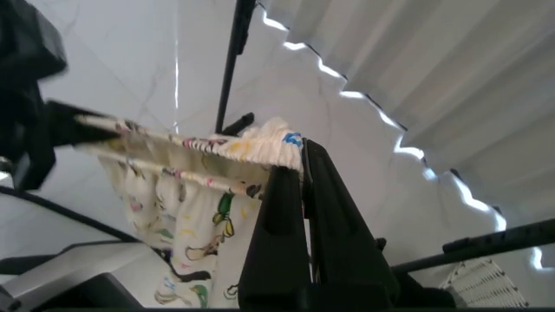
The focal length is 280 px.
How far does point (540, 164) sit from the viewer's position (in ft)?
3.47

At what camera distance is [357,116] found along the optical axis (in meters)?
1.39

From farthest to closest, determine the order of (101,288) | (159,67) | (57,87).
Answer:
(159,67)
(57,87)
(101,288)

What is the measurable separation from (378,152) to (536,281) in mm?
888

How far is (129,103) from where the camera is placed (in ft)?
3.50

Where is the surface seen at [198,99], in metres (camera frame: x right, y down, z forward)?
(-0.327, -0.237, 1.174)

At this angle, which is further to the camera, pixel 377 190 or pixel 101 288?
pixel 377 190

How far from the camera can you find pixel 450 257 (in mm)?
619

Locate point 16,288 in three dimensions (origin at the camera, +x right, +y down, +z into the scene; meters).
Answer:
(-0.493, 0.251, 0.525)

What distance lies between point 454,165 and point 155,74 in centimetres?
136.8

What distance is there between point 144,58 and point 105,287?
0.94m

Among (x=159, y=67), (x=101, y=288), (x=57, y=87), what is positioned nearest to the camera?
(x=101, y=288)

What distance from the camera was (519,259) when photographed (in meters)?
1.26

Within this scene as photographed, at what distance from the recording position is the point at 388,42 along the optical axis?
1.19 meters

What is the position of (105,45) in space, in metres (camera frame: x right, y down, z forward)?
(-0.714, -0.460, 1.159)

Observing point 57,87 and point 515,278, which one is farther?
point 515,278

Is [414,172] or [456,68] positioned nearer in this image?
[456,68]

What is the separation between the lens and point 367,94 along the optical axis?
1.45m

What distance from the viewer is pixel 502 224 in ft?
4.28

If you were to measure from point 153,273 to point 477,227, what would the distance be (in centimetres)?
137.2

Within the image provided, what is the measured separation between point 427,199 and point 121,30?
1564mm

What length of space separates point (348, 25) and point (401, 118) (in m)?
0.51

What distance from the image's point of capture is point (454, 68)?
1080mm
